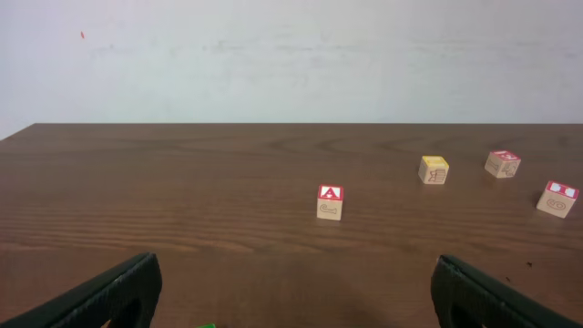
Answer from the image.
Estimate the straight-line distance from the gripper tips to the pale block at column 557, row 199. 41.6 cm
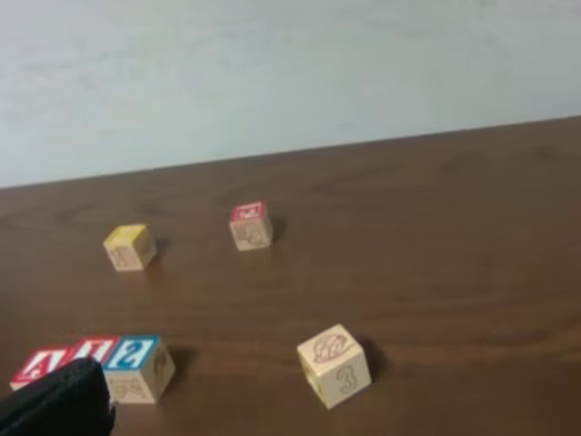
Estimate the straight-line distance from the gripper tips to the pale block at column 332, row 353. 21.5 cm
